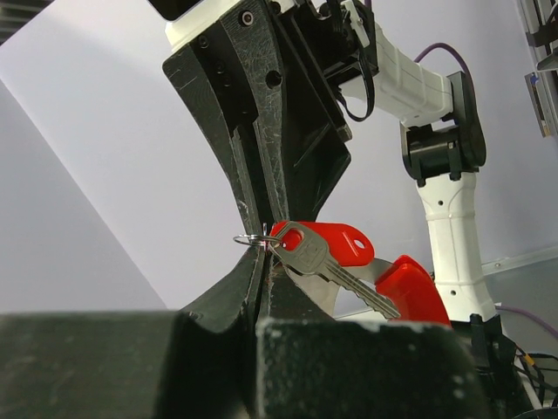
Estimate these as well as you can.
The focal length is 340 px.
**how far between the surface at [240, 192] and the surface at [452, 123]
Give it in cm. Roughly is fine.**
42 centimeters

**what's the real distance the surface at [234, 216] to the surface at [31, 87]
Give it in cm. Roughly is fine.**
59 centimeters

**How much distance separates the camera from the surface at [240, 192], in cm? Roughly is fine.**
18 centimeters

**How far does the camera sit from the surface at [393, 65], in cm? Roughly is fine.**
35 centimeters

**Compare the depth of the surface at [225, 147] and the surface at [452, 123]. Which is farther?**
the surface at [452, 123]

